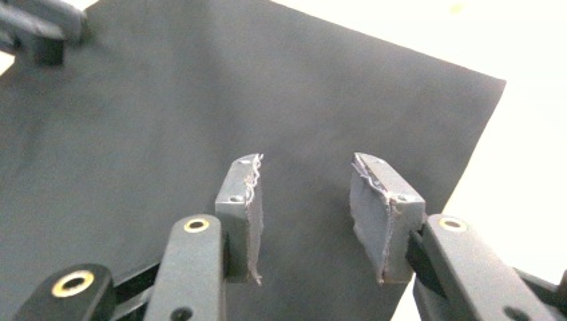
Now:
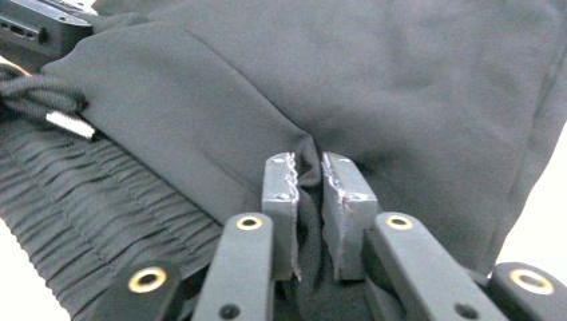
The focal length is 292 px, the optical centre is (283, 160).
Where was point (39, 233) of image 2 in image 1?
out of view
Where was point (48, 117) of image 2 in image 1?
out of view
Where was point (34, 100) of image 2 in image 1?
out of view
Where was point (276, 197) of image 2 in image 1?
moved
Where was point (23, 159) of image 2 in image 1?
out of view
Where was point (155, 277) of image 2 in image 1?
on the gripper
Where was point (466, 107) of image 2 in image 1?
hidden
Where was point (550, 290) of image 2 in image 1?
on the gripper
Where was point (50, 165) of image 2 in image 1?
out of view
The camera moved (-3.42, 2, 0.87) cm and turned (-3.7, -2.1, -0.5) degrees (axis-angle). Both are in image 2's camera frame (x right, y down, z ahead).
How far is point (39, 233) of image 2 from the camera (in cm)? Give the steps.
In image 1: out of view, so can't triangulate
Depth ~ 10.7 cm
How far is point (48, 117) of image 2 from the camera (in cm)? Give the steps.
In image 1: out of view, so can't triangulate
Depth ~ 15.1 cm
